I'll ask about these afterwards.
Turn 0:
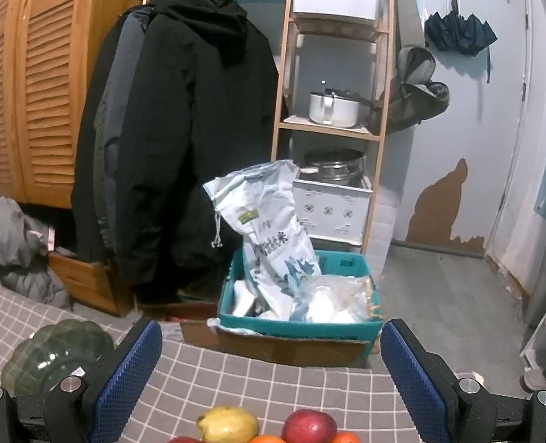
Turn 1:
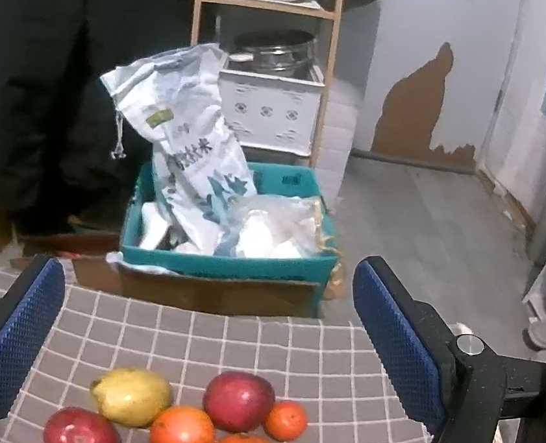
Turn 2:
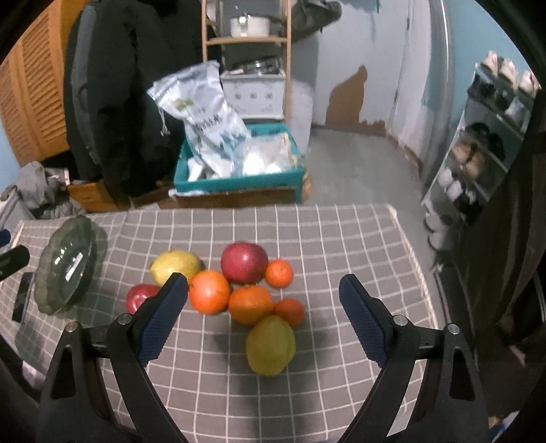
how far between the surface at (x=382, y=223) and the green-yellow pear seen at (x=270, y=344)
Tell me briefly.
Best guess: 30.8 centimeters.
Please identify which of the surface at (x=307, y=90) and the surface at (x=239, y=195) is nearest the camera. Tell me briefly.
Looks like the surface at (x=239, y=195).
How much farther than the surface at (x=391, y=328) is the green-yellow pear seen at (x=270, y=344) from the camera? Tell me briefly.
Approximately 15.3 centimeters.
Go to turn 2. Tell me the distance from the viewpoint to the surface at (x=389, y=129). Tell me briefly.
146.1 centimeters or so.
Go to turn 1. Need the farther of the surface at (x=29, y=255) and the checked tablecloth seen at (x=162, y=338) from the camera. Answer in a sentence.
I think the surface at (x=29, y=255).
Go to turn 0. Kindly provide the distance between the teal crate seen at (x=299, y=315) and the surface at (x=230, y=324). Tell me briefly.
About 15.2 centimeters apart.
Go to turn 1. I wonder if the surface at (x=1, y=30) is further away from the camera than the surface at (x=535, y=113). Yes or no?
No
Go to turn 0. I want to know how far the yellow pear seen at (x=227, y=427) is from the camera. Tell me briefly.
30.5 centimeters.
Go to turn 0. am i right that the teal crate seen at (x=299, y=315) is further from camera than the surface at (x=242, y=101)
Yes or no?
No
